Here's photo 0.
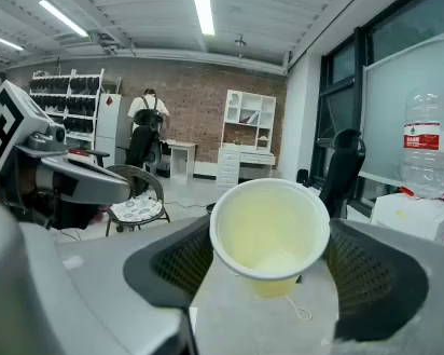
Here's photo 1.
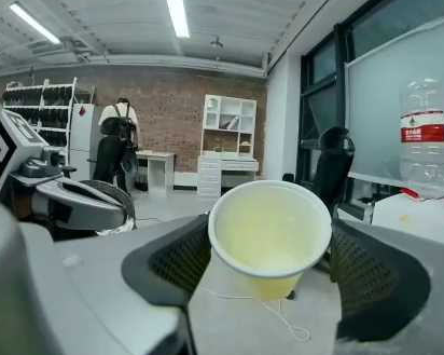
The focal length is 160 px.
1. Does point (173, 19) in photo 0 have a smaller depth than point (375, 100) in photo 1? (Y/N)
N
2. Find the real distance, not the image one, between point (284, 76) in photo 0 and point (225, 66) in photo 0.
1.2 metres
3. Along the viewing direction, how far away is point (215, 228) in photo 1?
0.1 metres
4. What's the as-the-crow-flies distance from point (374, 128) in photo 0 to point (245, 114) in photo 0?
2.3 metres
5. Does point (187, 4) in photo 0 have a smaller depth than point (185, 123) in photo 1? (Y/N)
Y
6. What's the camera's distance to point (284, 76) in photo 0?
2.8 metres
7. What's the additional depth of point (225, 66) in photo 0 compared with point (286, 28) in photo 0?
1.2 metres
